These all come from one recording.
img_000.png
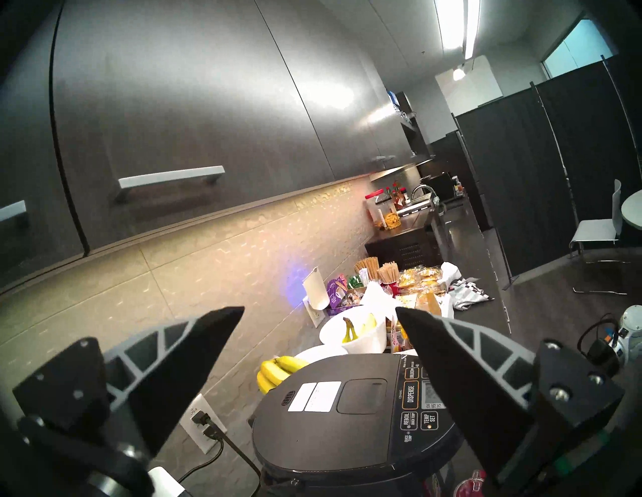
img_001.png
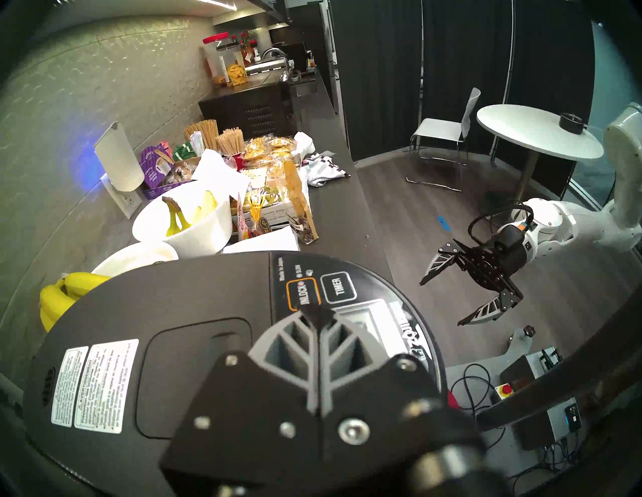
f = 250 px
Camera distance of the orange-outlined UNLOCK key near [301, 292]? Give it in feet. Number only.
0.5
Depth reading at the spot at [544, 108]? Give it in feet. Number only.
5.8
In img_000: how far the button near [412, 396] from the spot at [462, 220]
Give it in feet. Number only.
7.6
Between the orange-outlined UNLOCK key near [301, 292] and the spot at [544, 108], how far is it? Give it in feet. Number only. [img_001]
9.7
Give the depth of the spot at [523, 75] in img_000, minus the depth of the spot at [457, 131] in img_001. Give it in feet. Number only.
5.7
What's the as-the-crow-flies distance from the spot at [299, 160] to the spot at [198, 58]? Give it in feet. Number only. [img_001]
2.4
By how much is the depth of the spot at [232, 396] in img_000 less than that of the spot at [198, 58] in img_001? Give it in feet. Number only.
1.3
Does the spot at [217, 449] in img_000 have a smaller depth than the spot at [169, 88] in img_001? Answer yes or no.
yes
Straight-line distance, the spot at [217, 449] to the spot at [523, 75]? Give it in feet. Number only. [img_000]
22.7
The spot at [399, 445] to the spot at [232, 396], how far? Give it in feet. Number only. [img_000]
1.6
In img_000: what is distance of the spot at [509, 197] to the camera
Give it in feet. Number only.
7.9
